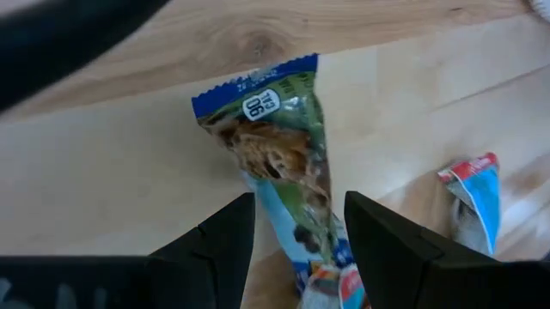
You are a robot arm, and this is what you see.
State the up/down offset of the green-and-blue bar seen at (288,185) from the gripper's pointing line in the gripper's own frame. Report lengths in millimetres. Up: 9 millimetres
Quick one: depth of the green-and-blue bar seen at (288,185) (millimetres)? 106 millimetres
